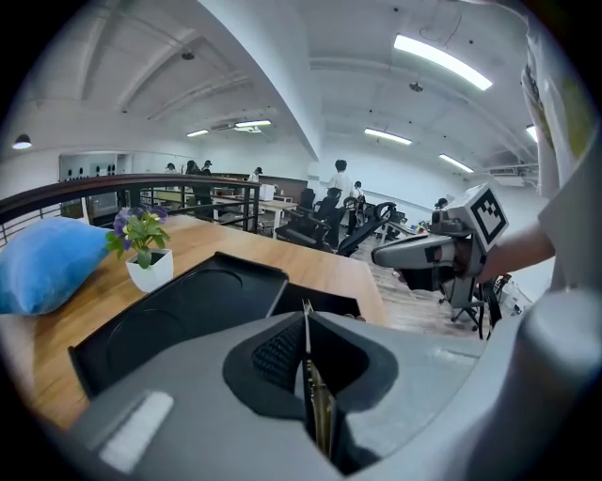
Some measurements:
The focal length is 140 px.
Guess how far the surface at (403, 162) is from the lens. Measure in m. 3.39 metres
Guess how far the surface at (368, 155) is from the lens. Measure in m. 3.63 metres
Guess how far the surface at (410, 302) is from the lens. Measure in m. 1.36 metres
Guess how far the surface at (410, 294) is from the lens. Measure in m. 1.52 metres
Guess how far the surface at (320, 178) is from the lens. Measure in m. 4.24 metres
Guess how far the surface at (193, 291) is from the lens. Measure in m. 0.14 metres
Between the surface at (410, 302) and the surface at (247, 171), how far is it? Measure in m. 5.53 metres
Could you estimate how far the surface at (247, 171) is from the camera? Measure in m. 4.53 metres
